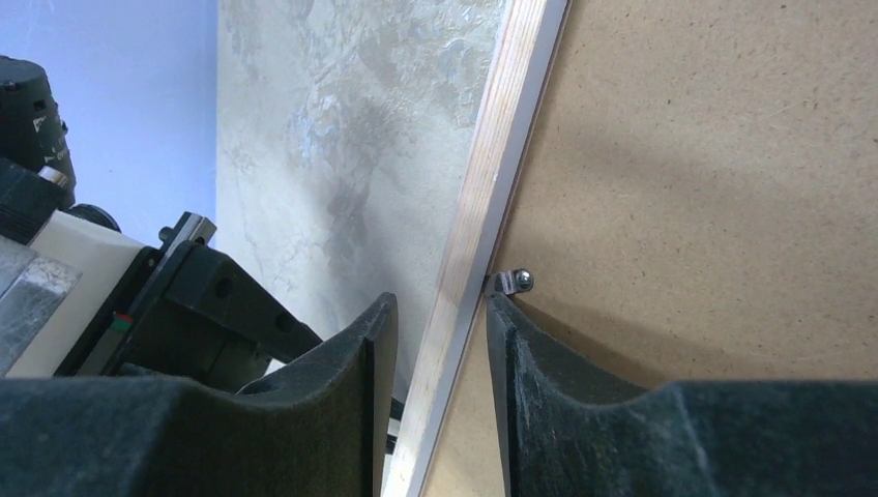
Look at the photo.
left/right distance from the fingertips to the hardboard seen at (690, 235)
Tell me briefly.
2.2 inches to the right.
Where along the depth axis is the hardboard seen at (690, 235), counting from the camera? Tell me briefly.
Approximately 4.0 inches.
